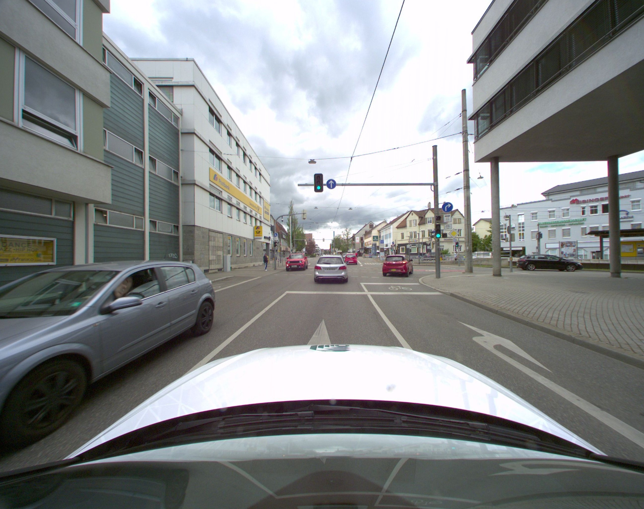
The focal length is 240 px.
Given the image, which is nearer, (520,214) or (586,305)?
(586,305)

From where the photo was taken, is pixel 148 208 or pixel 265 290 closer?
pixel 265 290

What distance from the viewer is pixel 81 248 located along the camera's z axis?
975cm

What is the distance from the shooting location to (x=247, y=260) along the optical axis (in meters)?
28.5

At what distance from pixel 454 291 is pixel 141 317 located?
931cm

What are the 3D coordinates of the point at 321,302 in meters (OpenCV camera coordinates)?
(-0.15, 1.54, 7.67)

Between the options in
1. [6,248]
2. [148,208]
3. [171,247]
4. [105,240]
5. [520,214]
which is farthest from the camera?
[520,214]

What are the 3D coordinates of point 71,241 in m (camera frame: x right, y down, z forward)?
(-10.04, -0.45, 9.47)

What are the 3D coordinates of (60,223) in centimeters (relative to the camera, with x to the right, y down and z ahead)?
(-999, -109, 903)

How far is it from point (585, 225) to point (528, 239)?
7257 millimetres

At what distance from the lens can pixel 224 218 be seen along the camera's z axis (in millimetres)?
21977

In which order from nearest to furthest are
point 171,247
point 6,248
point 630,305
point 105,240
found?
point 630,305 < point 6,248 < point 105,240 < point 171,247

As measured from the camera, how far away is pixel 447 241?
58.9 metres

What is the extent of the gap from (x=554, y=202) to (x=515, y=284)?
43.3 meters

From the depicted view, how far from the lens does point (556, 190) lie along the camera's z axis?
1623 inches

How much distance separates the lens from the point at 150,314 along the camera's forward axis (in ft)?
10.7

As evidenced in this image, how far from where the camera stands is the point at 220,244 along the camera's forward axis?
2099cm

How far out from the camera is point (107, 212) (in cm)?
1175

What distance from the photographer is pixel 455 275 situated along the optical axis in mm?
14445

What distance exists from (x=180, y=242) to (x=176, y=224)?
4.00 feet

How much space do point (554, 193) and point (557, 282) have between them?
43.5m

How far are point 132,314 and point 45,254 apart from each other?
9.77 metres

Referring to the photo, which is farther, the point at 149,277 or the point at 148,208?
the point at 148,208
